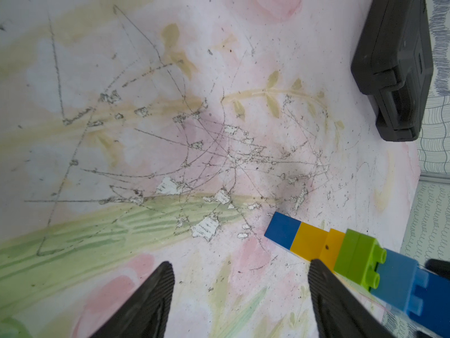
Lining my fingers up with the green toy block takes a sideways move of 81 mm to the right.
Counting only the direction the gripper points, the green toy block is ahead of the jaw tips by 30 mm.
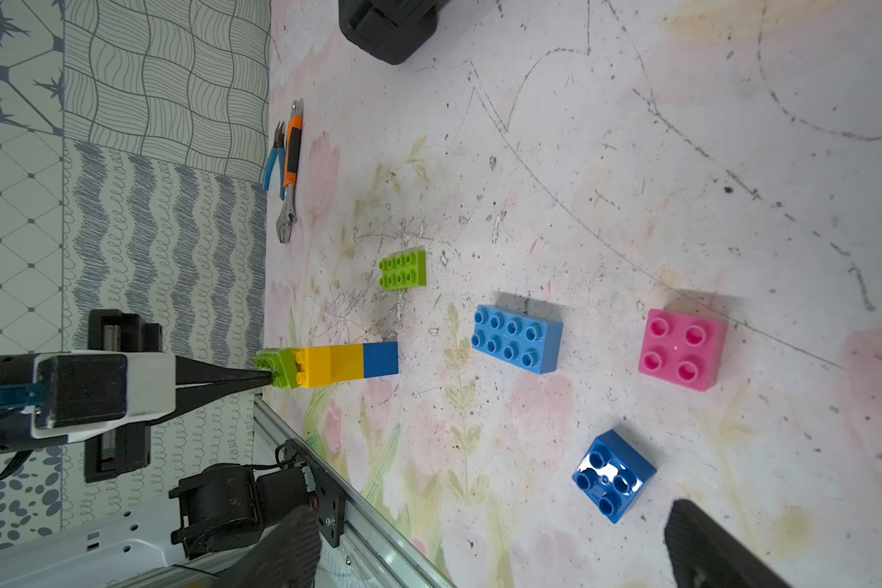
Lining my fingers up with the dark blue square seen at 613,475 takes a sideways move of 68 mm to the right.
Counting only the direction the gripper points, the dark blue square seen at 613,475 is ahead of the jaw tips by 80 mm.
